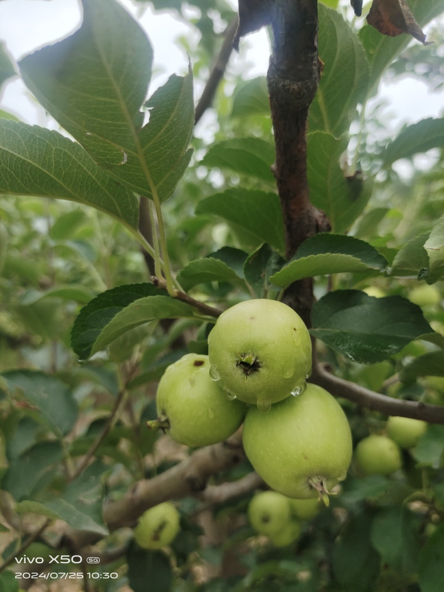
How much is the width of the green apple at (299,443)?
Around 2 inches.
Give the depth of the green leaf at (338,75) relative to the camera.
Around 10 inches.
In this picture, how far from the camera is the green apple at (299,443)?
Around 9 inches.
